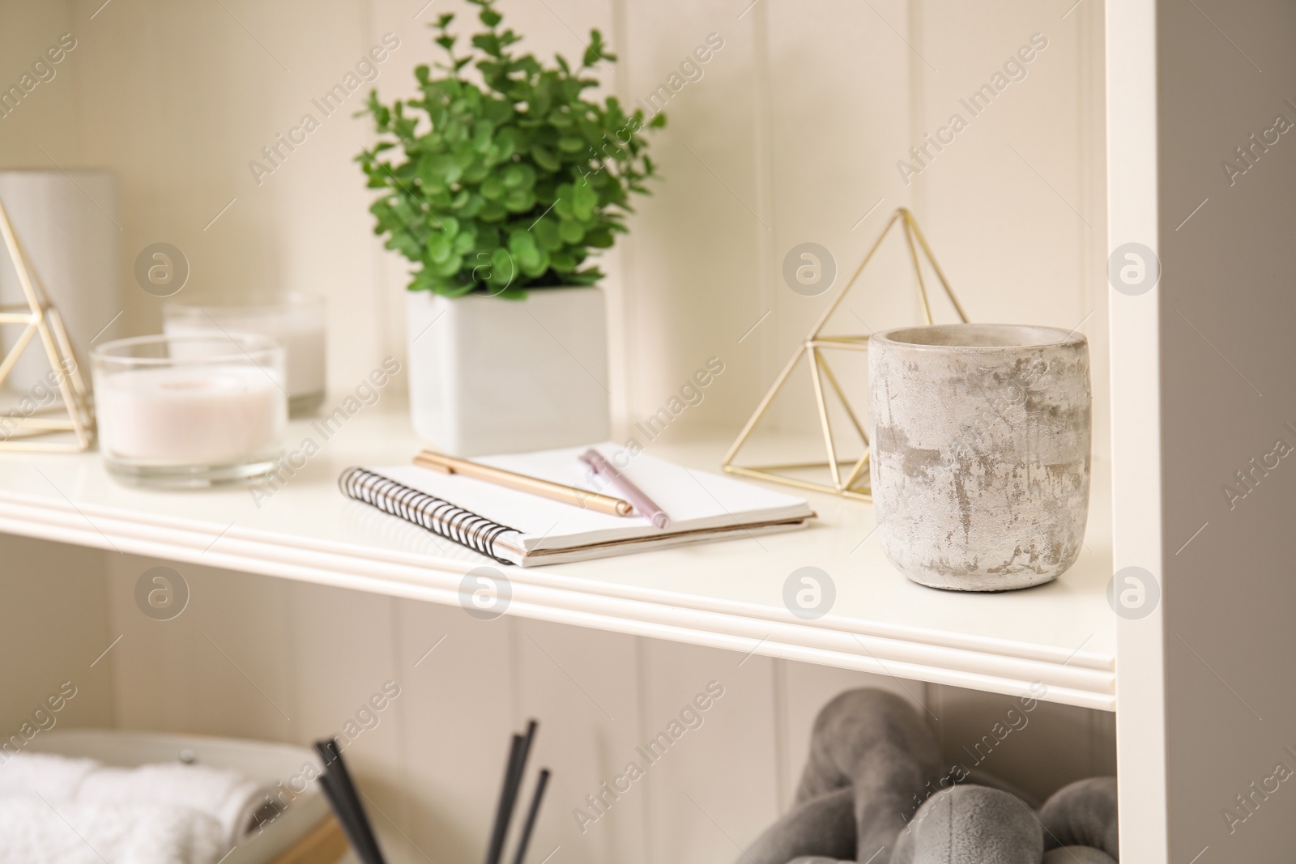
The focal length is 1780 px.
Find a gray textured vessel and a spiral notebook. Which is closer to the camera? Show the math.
Gray textured vessel: pixel (980, 451), depth: about 64.4 cm
Spiral notebook: pixel (572, 525), depth: about 73.9 cm
Depths: 64.4 < 73.9
Closer to the camera: gray textured vessel
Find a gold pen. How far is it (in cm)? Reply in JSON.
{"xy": [525, 483], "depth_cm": 79.4}
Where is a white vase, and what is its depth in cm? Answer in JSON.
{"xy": [509, 369], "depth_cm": 87.6}
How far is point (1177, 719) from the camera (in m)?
0.61
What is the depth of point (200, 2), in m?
1.09
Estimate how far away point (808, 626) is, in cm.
66.2
